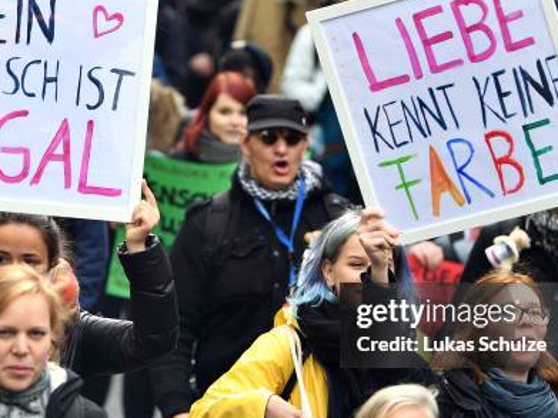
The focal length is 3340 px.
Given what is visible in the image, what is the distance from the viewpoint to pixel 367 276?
9.48 m

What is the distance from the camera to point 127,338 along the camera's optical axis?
31.3 feet

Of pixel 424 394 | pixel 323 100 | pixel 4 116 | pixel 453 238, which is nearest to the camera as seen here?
pixel 424 394

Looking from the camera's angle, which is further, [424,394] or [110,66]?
[110,66]

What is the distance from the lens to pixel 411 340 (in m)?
9.37

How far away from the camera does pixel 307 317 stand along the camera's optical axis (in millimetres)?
9386

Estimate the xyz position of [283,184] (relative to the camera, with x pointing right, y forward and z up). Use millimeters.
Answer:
(15, 11559, 84)

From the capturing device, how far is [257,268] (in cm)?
1140

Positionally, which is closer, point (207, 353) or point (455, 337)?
point (455, 337)

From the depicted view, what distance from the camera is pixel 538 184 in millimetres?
10279

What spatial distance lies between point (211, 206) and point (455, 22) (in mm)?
1613

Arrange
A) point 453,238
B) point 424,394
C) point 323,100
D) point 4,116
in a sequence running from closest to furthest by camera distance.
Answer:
point 424,394
point 4,116
point 453,238
point 323,100

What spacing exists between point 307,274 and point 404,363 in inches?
20.0

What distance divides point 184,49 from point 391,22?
9527 mm

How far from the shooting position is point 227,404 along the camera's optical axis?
29.9 feet

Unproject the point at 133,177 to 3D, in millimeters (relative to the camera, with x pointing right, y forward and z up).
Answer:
(-426, 9766, 92)

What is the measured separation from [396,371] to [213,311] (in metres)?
2.04

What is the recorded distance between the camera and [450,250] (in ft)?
44.6

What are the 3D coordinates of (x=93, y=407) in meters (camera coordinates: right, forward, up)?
(-0.47, 8.40, -0.50)

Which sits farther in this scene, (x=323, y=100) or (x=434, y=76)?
(x=323, y=100)

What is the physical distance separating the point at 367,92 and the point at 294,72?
7865 millimetres

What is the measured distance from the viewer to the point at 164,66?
1901 centimetres

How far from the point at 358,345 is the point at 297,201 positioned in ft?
7.92
